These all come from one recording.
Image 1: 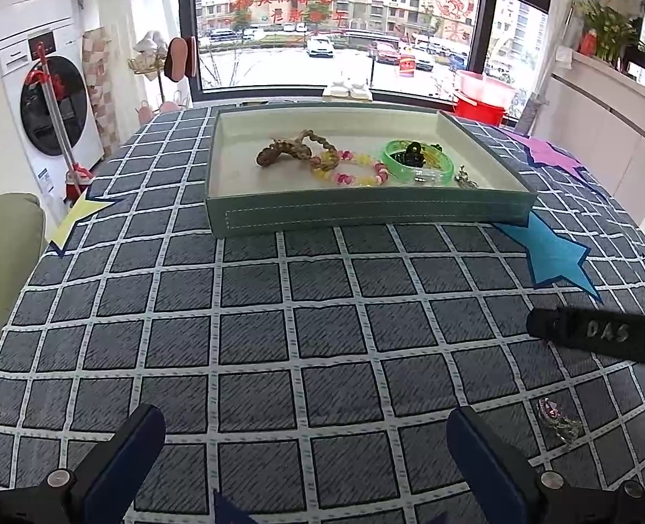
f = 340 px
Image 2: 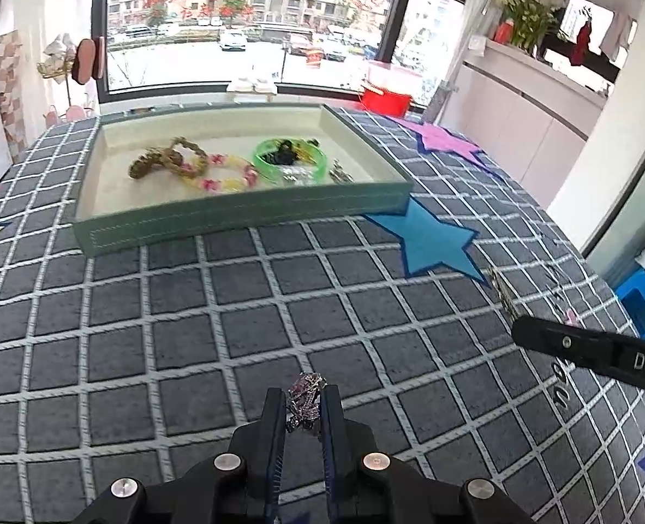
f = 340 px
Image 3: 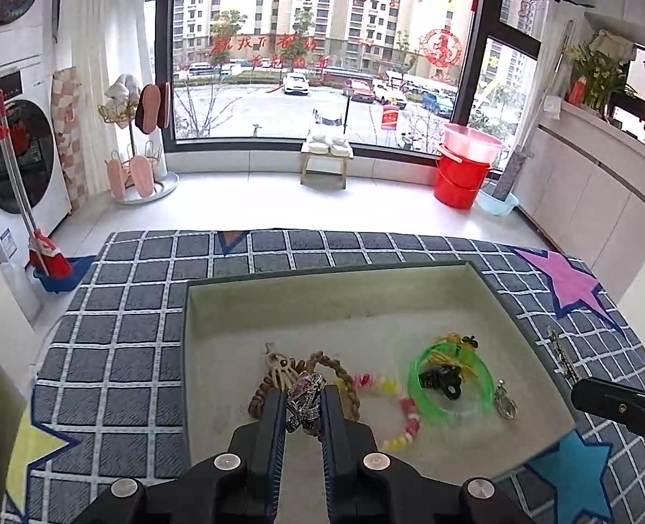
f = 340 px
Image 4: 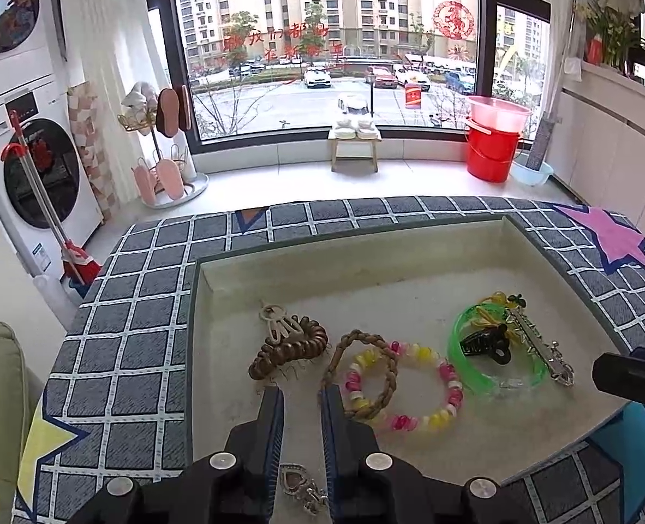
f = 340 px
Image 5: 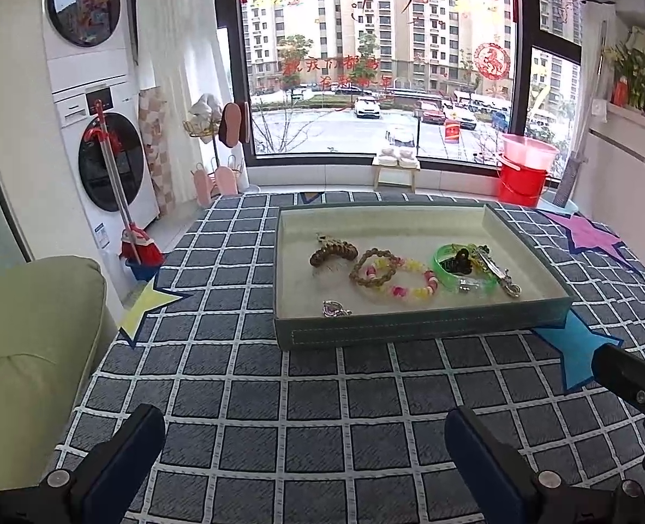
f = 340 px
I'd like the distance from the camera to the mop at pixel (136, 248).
48.1 inches

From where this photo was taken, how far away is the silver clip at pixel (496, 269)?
12.8 inches

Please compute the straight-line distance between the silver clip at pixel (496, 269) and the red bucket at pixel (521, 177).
68.2 inches

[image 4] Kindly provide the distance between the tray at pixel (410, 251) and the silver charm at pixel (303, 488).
8.0 inches

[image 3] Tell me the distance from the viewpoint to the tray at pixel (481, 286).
12.8 inches

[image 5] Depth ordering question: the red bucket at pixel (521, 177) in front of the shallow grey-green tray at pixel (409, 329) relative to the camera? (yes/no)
no

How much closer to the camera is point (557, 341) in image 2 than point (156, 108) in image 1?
56.7 inches

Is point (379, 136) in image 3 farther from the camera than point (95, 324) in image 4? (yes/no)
yes

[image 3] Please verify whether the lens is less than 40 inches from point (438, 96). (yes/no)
no

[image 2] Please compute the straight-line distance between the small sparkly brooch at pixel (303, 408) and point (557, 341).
5.2 inches

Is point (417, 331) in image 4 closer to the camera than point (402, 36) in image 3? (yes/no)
yes

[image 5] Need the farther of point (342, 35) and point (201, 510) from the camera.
point (342, 35)

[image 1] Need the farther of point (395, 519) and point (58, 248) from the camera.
point (58, 248)

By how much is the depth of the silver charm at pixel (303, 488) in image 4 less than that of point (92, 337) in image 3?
3.9 inches

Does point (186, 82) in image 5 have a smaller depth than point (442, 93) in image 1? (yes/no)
yes

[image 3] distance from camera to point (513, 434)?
8.5 inches

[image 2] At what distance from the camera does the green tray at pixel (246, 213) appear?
9.8 inches

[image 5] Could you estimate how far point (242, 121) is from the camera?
65.6 inches

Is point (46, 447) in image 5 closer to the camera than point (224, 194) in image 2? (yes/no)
no

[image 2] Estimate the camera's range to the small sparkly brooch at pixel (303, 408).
4.6 inches

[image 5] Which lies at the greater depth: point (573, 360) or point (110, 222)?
point (110, 222)

